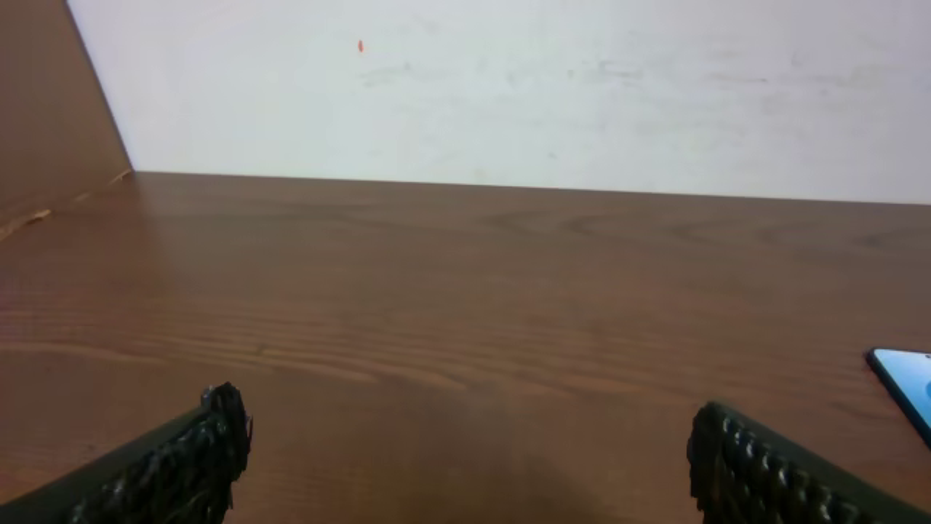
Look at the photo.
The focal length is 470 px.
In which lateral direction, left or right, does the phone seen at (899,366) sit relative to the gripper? right
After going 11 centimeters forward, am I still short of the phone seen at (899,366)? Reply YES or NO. YES.
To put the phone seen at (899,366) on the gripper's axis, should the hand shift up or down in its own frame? Down.
